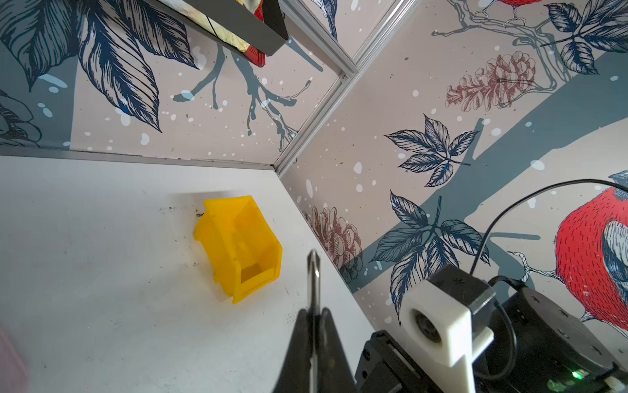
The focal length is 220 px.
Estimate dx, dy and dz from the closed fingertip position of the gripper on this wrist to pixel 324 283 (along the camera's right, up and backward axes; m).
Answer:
(0.034, -0.188, -0.522)

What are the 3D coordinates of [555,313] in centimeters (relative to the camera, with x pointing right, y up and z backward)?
(19.2, -9.0, -17.3)

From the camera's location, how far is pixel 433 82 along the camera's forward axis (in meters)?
0.578

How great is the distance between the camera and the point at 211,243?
42.3 cm

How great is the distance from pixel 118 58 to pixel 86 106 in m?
0.103

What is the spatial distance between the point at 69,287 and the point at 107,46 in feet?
1.109

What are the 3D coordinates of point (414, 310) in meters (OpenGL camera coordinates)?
(0.064, -0.069, -0.138)

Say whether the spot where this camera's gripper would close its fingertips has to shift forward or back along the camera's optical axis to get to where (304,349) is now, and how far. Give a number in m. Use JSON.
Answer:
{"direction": "back", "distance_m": 0.024}

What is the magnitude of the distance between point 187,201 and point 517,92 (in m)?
0.763

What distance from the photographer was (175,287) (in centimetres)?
36.8

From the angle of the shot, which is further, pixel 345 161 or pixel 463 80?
pixel 345 161

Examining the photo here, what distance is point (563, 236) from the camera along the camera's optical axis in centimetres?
45.7

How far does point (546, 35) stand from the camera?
45.5 cm

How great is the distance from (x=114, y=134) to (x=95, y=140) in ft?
0.105

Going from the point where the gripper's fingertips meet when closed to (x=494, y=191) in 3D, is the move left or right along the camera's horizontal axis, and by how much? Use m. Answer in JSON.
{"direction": "right", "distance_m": 0.428}

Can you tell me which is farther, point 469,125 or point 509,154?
point 469,125

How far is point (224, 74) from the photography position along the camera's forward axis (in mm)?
497

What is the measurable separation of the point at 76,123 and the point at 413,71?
2.483 feet

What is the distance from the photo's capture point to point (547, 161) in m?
0.463

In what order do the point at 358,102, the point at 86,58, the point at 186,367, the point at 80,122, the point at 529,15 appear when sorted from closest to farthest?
the point at 186,367 → the point at 86,58 → the point at 80,122 → the point at 529,15 → the point at 358,102

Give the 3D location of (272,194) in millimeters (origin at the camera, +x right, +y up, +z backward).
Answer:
(-131, -7, -717)

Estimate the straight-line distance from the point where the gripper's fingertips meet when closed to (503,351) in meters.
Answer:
0.178

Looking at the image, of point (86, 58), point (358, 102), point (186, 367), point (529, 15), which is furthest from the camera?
point (358, 102)

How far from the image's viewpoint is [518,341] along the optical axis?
0.164 metres

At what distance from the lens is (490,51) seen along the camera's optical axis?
50.8 centimetres

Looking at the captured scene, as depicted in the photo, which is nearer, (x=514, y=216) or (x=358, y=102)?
(x=514, y=216)

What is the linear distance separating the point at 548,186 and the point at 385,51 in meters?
0.503
